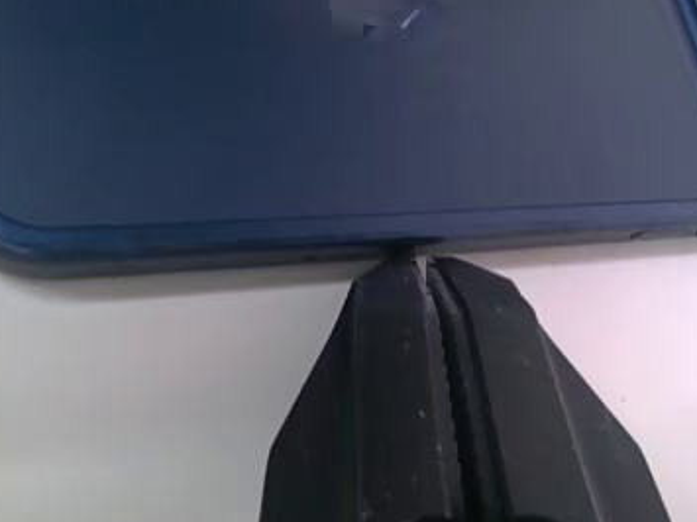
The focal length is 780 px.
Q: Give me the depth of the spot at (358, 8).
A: Roughly 10.9 cm.
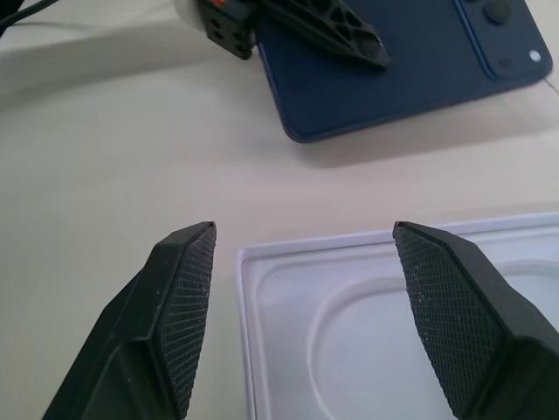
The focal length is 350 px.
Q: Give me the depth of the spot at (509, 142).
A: Roughly 21.0 cm.
